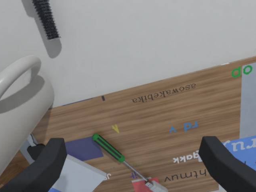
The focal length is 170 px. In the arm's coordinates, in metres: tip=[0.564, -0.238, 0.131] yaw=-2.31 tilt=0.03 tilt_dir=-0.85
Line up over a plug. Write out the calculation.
Plug: at (155, 186)
Spot straight below the gripper: (125, 87)
Error right in the picture ≈ 0.049 m
Error up in the picture ≈ -0.169 m
Picture right, in the arm's axes = (cos(yaw), sin(yaw)) = (cos(-2.31), sin(-2.31)) = (-0.674, -0.739)
Picture up, in the arm's axes = (-sin(yaw), cos(yaw)) = (0.739, -0.674)
Move = error right · picture right + error up · picture up = 0.049 · (-0.674, -0.739) + (-0.169) · (0.739, -0.674) = (-0.158, 0.078) m
Target = tip + move = (0.564, -0.238) + (-0.158, 0.078) = (0.406, -0.160) m
Length of the move = √((-0.158)² + 0.078²) = 0.176 m
Already lined up (within 0.02 m)? 0.176 ≥ 0.02, so no
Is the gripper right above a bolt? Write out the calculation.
Bolt: at (46, 18)
Spot straight below the gripper: (125, 87)
Error right in the picture ≈ -0.079 m
Error up in the picture ≈ 0.081 m
Picture right, in the arm's axes = (cos(yaw), sin(yaw)) = (cos(-2.31), sin(-2.31)) = (-0.674, -0.739)
Picture up, in the arm's axes = (-sin(yaw), cos(yaw)) = (0.739, -0.674)
Move = error right · picture right + error up · picture up = -0.079 · (-0.674, -0.739) + 0.081 · (0.739, -0.674) = (0.113, 0.004) m
Target = tip + move = (0.564, -0.238) + (0.113, 0.004) = (0.677, -0.234) m
Length of the move = √(0.113² + 0.004²) = 0.113 m
Lined up (within 0.02 m)? 0.113 ≥ 0.02, so no
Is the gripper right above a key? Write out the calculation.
Key: at (34, 148)
Spot straight below the gripper: (125, 87)
Error right in the picture ≈ -0.133 m
Error up in the picture ≈ -0.092 m
Picture right, in the arm's axes = (cos(yaw), sin(yaw)) = (cos(-2.31), sin(-2.31)) = (-0.674, -0.739)
Picture up, in the arm's axes = (-sin(yaw), cos(yaw)) = (0.739, -0.674)
Move = error right · picture right + error up · picture up = -0.133 · (-0.674, -0.739) + (-0.092) · (0.739, -0.674) = (0.022, 0.160) m
Target = tip + move = (0.564, -0.238) + (0.022, 0.160) = (0.586, -0.078) m
Length of the move = √(0.022² + 0.160²) = 0.162 m
Lined up (within 0.02 m)? 0.162 ≥ 0.02, so no
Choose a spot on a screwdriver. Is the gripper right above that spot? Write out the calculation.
Screwdriver: at (112, 151)
Spot straight below the gripper: (125, 87)
Error right in the picture ≈ -0.019 m
Error up in the picture ≈ -0.094 m
Picture right, in the arm's axes = (cos(yaw), sin(yaw)) = (cos(-2.31), sin(-2.31)) = (-0.674, -0.739)
Picture up, in the arm's axes = (-sin(yaw), cos(yaw)) = (0.739, -0.674)
Move = error right · picture right + error up · picture up = -0.019 · (-0.674, -0.739) + (-0.094) · (0.739, -0.674) = (-0.057, 0.077) m
Target = tip + move = (0.564, -0.238) + (-0.057, 0.077) = (0.507, -0.161) m
Length of the move = √((-0.057)² + 0.077²) = 0.096 m
Lined up (within 0.02 m)? 0.096 ≥ 0.02, so no
